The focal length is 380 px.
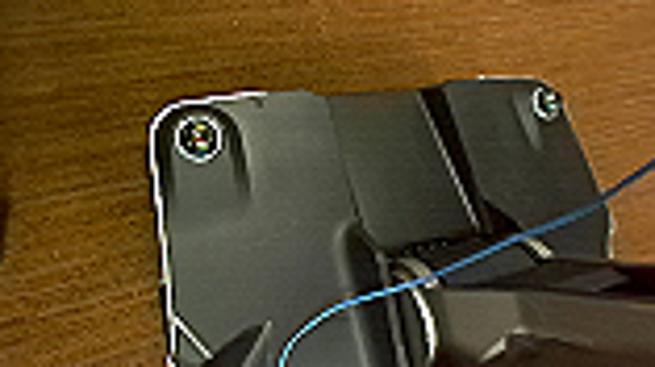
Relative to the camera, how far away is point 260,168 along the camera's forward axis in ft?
1.51

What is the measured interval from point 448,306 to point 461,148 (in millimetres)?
273

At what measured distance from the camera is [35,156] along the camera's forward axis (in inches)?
22.38

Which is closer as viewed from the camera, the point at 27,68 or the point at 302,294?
the point at 302,294

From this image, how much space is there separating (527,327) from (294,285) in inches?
9.14

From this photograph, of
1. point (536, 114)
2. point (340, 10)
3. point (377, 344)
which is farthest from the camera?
point (340, 10)

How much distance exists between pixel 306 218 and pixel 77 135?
0.39 meters

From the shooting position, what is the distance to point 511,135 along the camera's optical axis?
58.2cm

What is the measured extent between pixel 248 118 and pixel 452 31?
55.7 cm

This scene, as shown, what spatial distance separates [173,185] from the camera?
0.43m

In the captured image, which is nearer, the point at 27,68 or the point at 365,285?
the point at 365,285

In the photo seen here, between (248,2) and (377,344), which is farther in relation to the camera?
(248,2)

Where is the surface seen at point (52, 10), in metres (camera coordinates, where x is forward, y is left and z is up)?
(0.685, 0.505, 0.318)

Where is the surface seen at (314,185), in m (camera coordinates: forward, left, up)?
(0.469, 0.016, -0.003)

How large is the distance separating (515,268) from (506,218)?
148 millimetres

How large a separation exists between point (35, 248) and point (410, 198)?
1.947 ft

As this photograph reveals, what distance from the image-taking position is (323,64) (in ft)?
2.25

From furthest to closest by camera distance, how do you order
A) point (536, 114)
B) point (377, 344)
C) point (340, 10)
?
point (340, 10)
point (536, 114)
point (377, 344)

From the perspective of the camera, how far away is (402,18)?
78.5 cm

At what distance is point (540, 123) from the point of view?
1.988 ft

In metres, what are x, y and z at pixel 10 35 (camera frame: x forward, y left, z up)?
(0.668, 0.567, 0.266)

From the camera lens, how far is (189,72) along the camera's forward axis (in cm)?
61.7

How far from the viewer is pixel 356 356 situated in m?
0.41
